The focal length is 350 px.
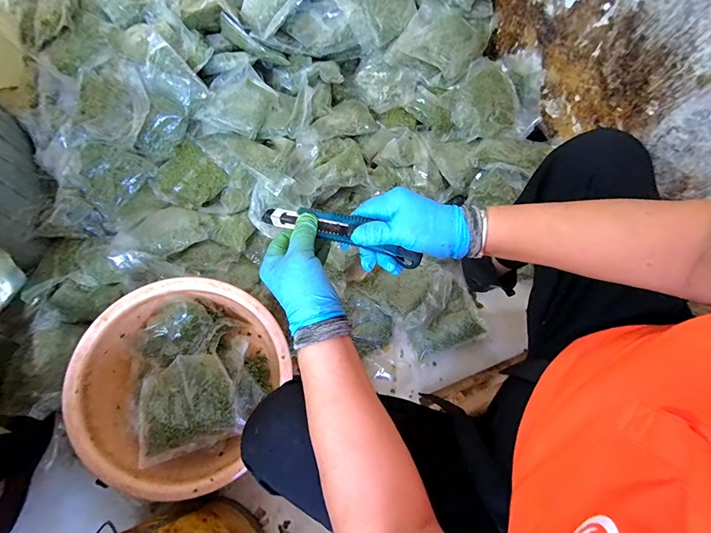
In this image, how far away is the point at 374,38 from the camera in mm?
883

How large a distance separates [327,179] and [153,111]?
458 mm

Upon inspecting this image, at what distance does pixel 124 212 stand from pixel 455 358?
2.844ft

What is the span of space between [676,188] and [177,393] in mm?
1003

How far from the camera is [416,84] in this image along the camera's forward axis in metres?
0.909

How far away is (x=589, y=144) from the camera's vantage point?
45.6cm

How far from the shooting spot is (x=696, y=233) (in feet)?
0.918

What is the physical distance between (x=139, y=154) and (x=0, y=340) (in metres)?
0.547

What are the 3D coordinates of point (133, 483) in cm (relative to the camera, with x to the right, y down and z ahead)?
(-38.4, 37.5, 59.7)

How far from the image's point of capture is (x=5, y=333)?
82.7 cm

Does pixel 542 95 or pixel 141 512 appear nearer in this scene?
pixel 141 512

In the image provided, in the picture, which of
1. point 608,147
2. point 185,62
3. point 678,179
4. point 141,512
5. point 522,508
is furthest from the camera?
point 185,62

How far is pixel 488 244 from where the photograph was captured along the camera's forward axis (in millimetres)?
343

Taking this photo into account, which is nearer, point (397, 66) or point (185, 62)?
point (185, 62)

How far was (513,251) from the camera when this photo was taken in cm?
34.1

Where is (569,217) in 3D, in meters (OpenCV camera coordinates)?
(0.199, -0.046, 0.322)

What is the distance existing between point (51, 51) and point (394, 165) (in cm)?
92.5

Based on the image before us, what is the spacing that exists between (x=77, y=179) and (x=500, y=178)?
100.8 cm

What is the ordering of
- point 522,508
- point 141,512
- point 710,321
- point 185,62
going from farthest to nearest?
1. point 185,62
2. point 141,512
3. point 522,508
4. point 710,321

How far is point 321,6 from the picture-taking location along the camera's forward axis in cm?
86.4

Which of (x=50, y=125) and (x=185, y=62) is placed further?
(x=50, y=125)

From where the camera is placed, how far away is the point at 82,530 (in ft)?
2.150

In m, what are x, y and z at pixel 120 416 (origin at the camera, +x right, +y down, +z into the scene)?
(-0.459, 0.294, 0.675)
